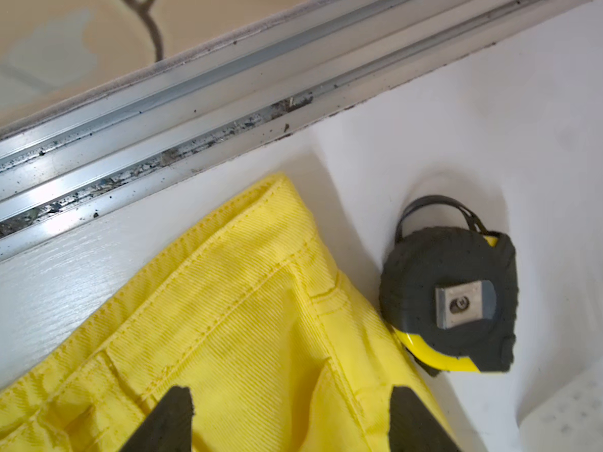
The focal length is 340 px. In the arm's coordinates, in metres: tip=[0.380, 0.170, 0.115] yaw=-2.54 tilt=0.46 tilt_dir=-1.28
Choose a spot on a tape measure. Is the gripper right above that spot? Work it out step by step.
Tape measure: at (450, 269)
Going straight down, the gripper lands at: (268, 313)
Error right in the image: about 0.089 m
Error up in the image: about 0.022 m
Image right, in the arm's axes = (cos(yaw), sin(yaw)) = (cos(-2.54), sin(-2.54)) = (-0.824, -0.566)
Image up, in the arm's axes = (-sin(yaw), cos(yaw)) = (0.566, -0.824)
Move = error right * image right + error up * image up = 0.089 * (-0.824, -0.566) + 0.022 * (0.566, -0.824) = (-0.061, -0.069) m
Goal = tip + move = (0.380, 0.170) + (-0.061, -0.069) = (0.319, 0.101) m
Length of the move = sqrt((-0.061)^2 + (-0.069)^2) = 0.092 m
Lined up (within 0.02 m)? 0.092 >= 0.02, so no
